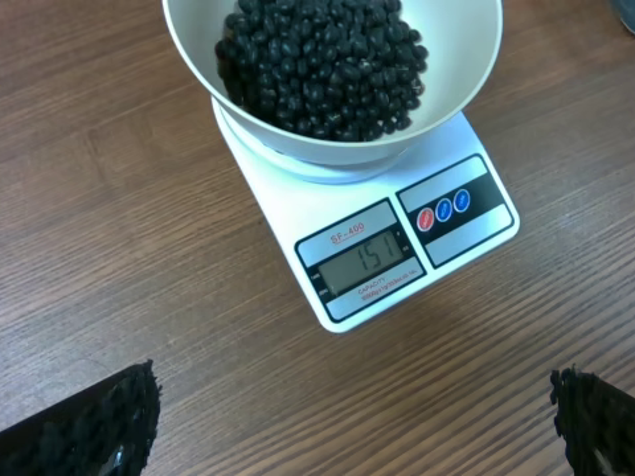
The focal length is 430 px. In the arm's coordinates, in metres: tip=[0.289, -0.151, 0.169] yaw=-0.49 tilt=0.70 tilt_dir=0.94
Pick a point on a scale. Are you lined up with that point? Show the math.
Scale: at (382, 224)
Spot straight below the gripper: (331, 360)
Offset right in the picture ≈ 0.030 m
Offset up in the picture ≈ 0.085 m
Picture right, in the arm's axes = (cos(yaw), sin(yaw)) = (cos(-0.49), sin(-0.49)) = (0.882, -0.471)
Picture up, in the arm's axes = (-sin(yaw), cos(yaw)) = (0.471, 0.882)
Move = offset right · picture right + offset up · picture up = 0.030 · (0.882, -0.471) + 0.085 · (0.471, 0.882) = (0.066, 0.061) m
Goal = tip + move = (0.289, -0.151) + (0.066, 0.061) = (0.355, -0.090) m
Length of the move = √(0.066² + 0.061²) = 0.090 m
Lined up (within 0.02 m)? 0.090 ≥ 0.02, so no
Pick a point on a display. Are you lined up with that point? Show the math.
Display: at (376, 253)
Spot straight below the gripper: (331, 360)
Offset right in the picture ≈ 0.026 m
Offset up in the picture ≈ 0.066 m
Picture right, in the arm's axes = (cos(yaw), sin(yaw)) = (cos(-0.49), sin(-0.49)) = (0.882, -0.471)
Picture up, in the arm's axes = (-sin(yaw), cos(yaw)) = (0.471, 0.882)
Move = offset right · picture right + offset up · picture up = 0.026 · (0.882, -0.471) + 0.066 · (0.471, 0.882) = (0.054, 0.046) m
Goal = tip + move = (0.289, -0.151) + (0.054, 0.046) = (0.343, -0.105) m
Length of the move = √(0.054² + 0.046²) = 0.071 m
Lined up (within 0.02 m)? 0.071 ≥ 0.02, so no
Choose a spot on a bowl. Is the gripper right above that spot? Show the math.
Bowl: at (459, 25)
Spot straight below the gripper: (331, 360)
Offset right in the picture ≈ 0.067 m
Offset up in the picture ≈ 0.195 m
Picture right, in the arm's axes = (cos(yaw), sin(yaw)) = (cos(-0.49), sin(-0.49)) = (0.882, -0.471)
Picture up, in the arm's axes = (-sin(yaw), cos(yaw)) = (0.471, 0.882)
Move = offset right · picture right + offset up · picture up = 0.067 · (0.882, -0.471) + 0.195 · (0.471, 0.882) = (0.151, 0.140) m
Goal = tip + move = (0.289, -0.151) + (0.151, 0.140) = (0.440, -0.011) m
Length of the move = √(0.151² + 0.140²) = 0.206 m
Lined up (within 0.02 m)? 0.206 ≥ 0.02, so no
